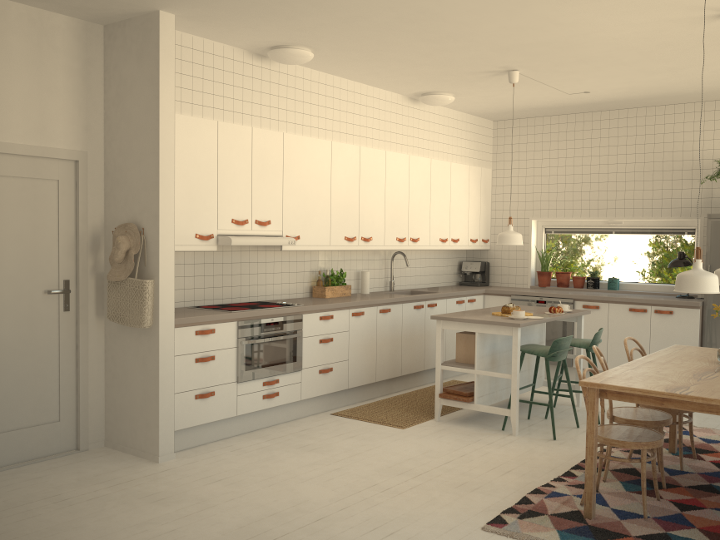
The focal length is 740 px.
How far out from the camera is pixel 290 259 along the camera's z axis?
659 cm

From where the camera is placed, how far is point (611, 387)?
3694 mm

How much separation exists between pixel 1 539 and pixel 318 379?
2895mm

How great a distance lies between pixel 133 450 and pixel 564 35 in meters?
4.07

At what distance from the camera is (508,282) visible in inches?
342

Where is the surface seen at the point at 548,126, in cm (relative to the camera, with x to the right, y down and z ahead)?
(214, -162, 833)

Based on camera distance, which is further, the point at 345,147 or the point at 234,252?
the point at 345,147

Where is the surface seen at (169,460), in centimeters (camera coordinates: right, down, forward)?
(-125, 125, 488)

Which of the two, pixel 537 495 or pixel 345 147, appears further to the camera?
pixel 345 147

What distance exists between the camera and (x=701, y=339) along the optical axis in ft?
22.8

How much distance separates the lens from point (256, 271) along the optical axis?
6.28 meters

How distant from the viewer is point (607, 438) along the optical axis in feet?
13.0

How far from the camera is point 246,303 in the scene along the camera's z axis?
603 centimetres

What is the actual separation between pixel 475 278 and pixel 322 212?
9.48ft

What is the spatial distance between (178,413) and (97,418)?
2.02 feet

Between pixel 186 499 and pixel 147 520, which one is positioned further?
pixel 186 499

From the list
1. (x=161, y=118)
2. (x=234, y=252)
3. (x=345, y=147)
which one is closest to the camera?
(x=161, y=118)

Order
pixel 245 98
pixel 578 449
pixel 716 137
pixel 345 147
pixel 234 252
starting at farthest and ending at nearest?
pixel 716 137
pixel 345 147
pixel 234 252
pixel 245 98
pixel 578 449

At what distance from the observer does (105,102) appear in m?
5.08

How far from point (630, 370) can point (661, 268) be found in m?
4.06

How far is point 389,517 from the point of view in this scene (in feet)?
12.8

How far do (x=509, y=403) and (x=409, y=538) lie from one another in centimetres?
226

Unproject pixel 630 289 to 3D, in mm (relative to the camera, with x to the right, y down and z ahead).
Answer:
(2938, 208, 7949)
